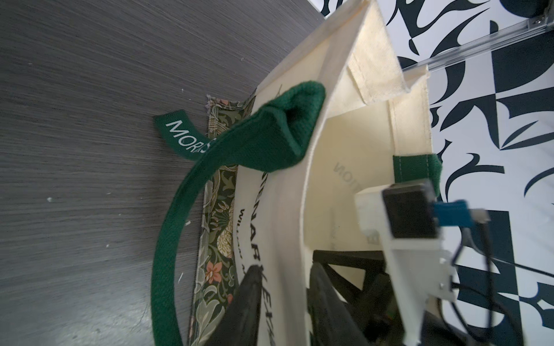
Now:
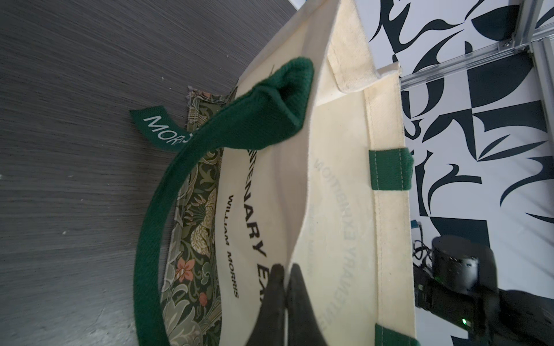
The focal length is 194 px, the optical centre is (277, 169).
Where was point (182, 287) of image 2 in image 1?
[212, 288]
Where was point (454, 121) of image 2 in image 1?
[475, 108]
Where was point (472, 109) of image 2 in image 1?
[496, 94]
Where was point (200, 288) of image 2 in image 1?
[228, 289]
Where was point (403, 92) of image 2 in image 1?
hidden
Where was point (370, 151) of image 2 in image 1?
[394, 157]
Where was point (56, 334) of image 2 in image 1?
[109, 334]
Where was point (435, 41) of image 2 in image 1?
[457, 22]
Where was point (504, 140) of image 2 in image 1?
[531, 127]
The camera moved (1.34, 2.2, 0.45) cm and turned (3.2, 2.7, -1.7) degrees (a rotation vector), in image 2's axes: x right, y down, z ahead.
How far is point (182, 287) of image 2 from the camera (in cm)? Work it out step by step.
In image 1: (212, 288)
Lens distortion: small, but non-square pixels can throw off triangulation
Estimated depth ≈ 22.5 cm
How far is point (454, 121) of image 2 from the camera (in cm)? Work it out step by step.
In image 1: (475, 108)
Lens distortion: small
Without the rotation = (475, 108) rotated by (-3.2, -2.7, 1.7) degrees = (456, 128)
Disparity in y = 128 - 121 = 7 px, too small to triangulate
Estimated depth ≈ 67.2 cm
